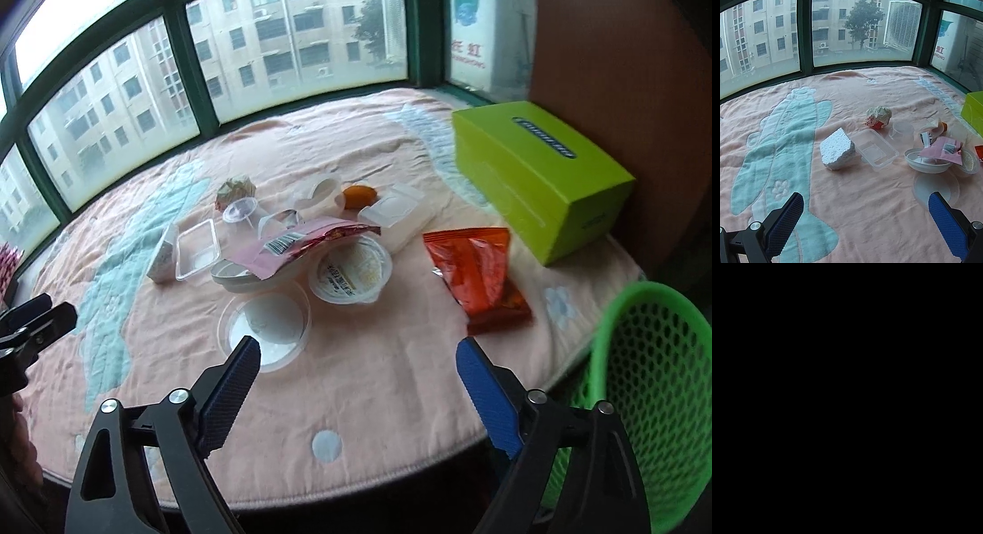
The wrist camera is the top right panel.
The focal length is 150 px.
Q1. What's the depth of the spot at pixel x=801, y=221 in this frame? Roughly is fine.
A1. Approx. 20 cm.

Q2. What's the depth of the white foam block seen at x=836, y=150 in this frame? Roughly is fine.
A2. Approx. 26 cm.

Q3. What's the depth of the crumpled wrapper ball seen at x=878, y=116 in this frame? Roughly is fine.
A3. Approx. 31 cm.

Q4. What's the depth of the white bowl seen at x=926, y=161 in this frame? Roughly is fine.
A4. Approx. 23 cm.

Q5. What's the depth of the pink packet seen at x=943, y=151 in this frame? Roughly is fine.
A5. Approx. 23 cm.

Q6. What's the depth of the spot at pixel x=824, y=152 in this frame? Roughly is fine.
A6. Approx. 28 cm.

